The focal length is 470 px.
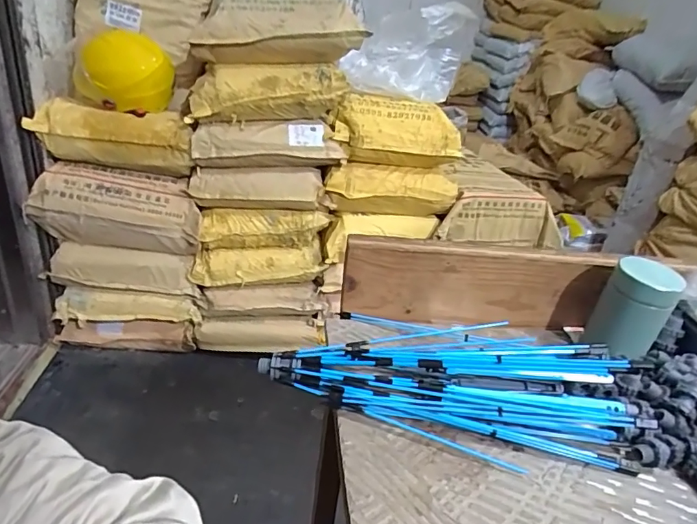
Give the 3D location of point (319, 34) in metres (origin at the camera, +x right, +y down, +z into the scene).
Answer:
(-0.076, -0.589, 1.207)

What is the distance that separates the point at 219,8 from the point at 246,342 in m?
0.968

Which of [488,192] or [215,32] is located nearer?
[215,32]

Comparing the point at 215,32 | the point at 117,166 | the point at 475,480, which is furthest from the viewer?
the point at 117,166

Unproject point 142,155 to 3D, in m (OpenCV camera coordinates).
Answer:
(-0.571, -0.295, 1.288)

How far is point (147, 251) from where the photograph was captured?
139.7 centimetres

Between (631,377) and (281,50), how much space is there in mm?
1077

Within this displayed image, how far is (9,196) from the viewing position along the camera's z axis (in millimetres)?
1276

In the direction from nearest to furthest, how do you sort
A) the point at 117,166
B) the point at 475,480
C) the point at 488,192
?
the point at 475,480
the point at 117,166
the point at 488,192

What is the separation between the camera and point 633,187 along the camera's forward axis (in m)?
2.121

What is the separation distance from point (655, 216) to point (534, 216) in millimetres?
1010

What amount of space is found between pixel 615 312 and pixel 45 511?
510 millimetres

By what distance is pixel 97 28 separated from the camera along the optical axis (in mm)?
1314

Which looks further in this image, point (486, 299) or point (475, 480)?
point (486, 299)

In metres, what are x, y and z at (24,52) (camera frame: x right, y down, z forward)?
(-0.801, -0.518, 1.150)

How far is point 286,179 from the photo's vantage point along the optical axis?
1.362m

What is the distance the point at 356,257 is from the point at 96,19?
50.77 inches

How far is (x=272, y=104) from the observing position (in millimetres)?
1259

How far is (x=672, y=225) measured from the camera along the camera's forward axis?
187.2cm

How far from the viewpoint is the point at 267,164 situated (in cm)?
133.3

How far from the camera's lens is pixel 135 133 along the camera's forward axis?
4.154 ft

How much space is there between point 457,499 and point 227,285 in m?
1.217
